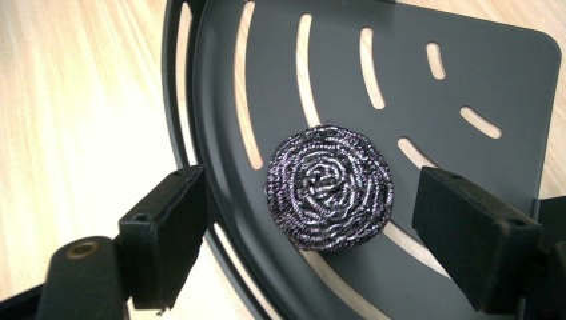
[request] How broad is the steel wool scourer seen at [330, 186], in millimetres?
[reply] 54
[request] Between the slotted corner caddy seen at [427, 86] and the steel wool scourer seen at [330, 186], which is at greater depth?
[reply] slotted corner caddy
